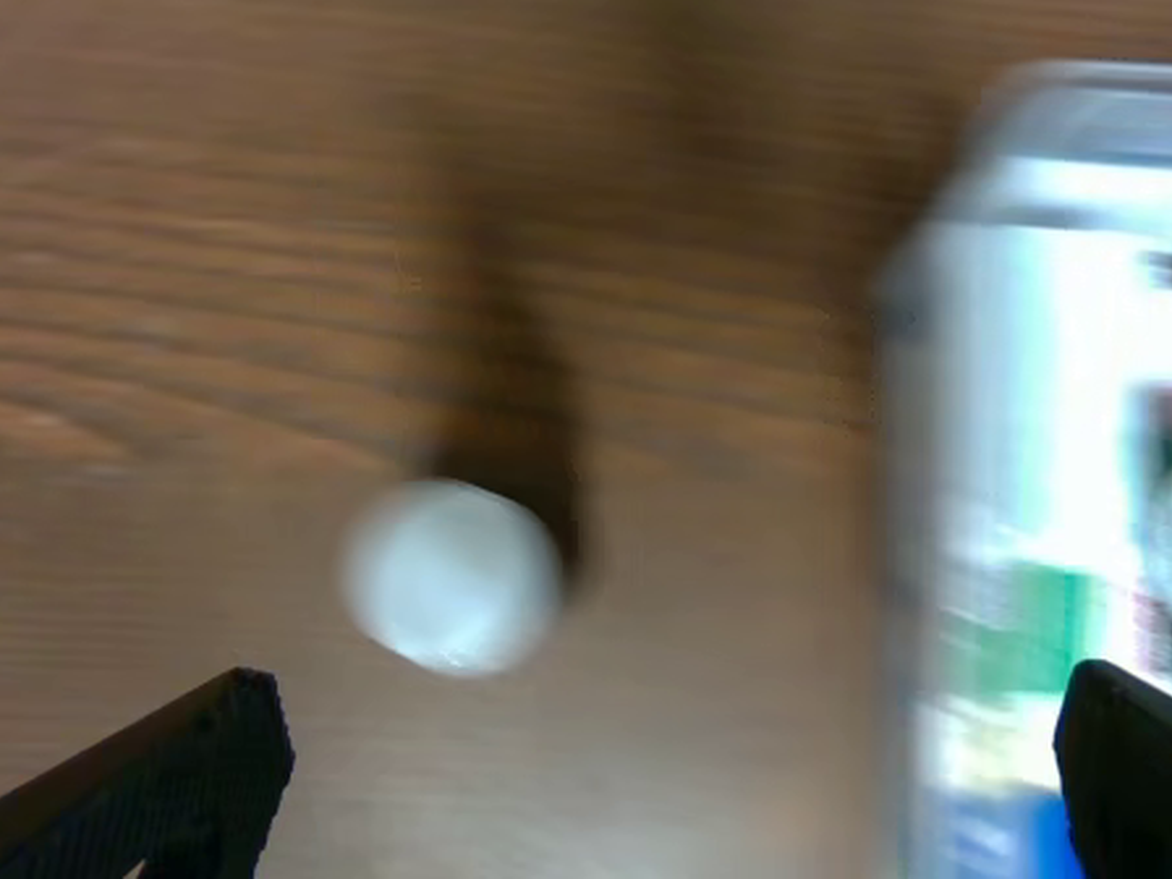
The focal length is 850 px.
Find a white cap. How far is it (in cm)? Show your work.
Pixel: (451, 561)
Endpoints: (419, 662), (483, 490)
Apparent size = √((483 − 419)² + (662 − 490)²) = 184 px
Real size ≈ 3.2 cm
Distance = focal length × real size ÷ apparent size = 850 × 3.2 ÷ 184 = 14.8 cm
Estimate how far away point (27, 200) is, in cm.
25.3
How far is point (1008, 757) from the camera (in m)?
0.223
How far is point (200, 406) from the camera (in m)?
0.251
